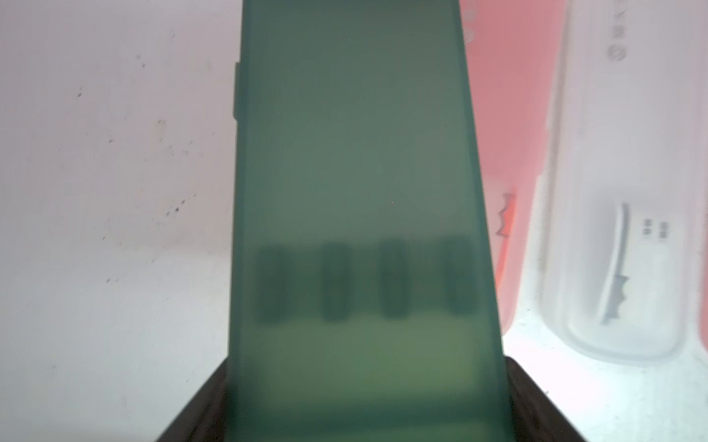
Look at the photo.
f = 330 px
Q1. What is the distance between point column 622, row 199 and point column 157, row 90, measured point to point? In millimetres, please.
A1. 301

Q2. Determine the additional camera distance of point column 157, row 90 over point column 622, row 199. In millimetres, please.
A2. 35

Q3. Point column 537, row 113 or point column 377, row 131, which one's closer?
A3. point column 377, row 131

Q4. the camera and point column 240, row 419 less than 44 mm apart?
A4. No

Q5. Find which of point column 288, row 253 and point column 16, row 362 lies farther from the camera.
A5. point column 16, row 362

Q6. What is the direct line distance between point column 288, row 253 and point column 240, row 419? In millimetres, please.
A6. 38

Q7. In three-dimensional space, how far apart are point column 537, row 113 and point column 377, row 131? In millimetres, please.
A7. 149

